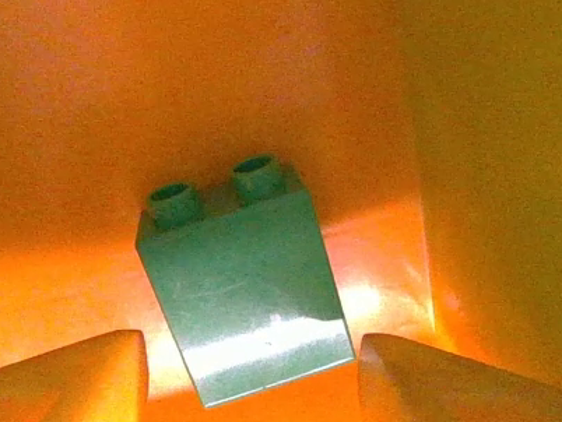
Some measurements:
What move in the plane at right angles to the fingers makes the tool tip face the green brick head-on? Answer in inches. Return JSON. Use signs: + is left and up.
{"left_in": 0.0, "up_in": 0.5}
What is the depth value of the green brick? Answer in inches. Return JSON.
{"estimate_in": 3.7}
